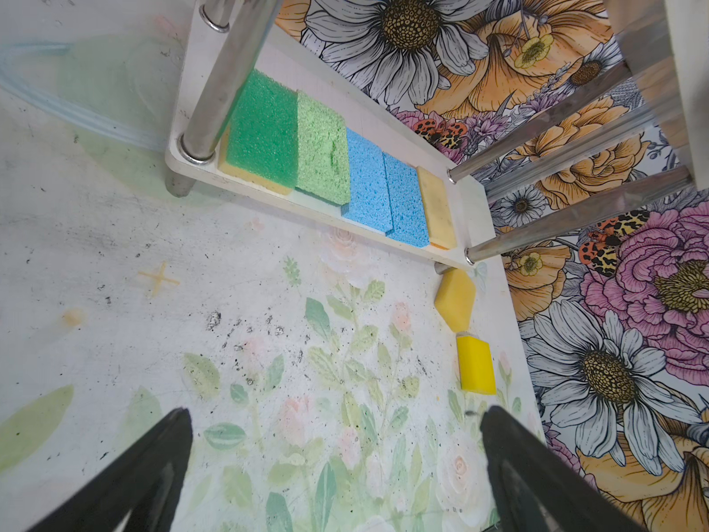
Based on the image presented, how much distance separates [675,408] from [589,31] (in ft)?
2.248

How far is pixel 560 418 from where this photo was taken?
746 mm

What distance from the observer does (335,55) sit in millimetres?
556

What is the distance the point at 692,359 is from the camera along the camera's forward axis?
617 millimetres

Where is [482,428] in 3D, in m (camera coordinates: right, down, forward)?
(0.041, 0.049, 0.101)

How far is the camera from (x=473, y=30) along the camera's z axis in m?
0.537

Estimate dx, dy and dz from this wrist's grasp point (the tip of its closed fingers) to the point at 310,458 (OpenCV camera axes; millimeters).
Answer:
(-40, 135, 213)

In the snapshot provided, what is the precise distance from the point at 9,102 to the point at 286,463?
37.1 cm

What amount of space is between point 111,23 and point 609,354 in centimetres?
100.7

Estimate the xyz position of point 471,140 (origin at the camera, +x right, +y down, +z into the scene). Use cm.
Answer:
(30.1, -30.4, 78.2)

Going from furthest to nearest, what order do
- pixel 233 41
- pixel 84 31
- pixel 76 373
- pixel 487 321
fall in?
pixel 487 321
pixel 84 31
pixel 76 373
pixel 233 41

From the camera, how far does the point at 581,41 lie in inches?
22.49

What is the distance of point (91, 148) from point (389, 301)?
0.385 m

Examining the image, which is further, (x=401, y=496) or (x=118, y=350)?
(x=401, y=496)

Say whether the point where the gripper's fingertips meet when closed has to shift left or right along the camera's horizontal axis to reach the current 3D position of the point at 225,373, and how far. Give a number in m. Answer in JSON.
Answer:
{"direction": "left", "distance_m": 0.114}

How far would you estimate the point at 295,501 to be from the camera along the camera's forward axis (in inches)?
11.33

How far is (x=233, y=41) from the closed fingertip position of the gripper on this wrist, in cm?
20.1

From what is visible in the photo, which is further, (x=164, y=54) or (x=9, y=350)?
(x=164, y=54)

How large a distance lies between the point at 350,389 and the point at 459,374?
25.8 cm

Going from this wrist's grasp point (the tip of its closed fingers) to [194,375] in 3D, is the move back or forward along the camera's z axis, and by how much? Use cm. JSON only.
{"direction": "forward", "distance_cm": 16.2}

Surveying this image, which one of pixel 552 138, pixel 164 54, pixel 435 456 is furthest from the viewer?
pixel 552 138

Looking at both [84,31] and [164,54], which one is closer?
[84,31]

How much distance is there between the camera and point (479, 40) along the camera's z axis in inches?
21.78

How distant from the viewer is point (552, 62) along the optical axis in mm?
603

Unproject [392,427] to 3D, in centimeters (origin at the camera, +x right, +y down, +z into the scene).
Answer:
(4.8, 19.4, 39.7)

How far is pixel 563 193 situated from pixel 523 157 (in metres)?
0.138

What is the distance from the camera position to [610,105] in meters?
0.714
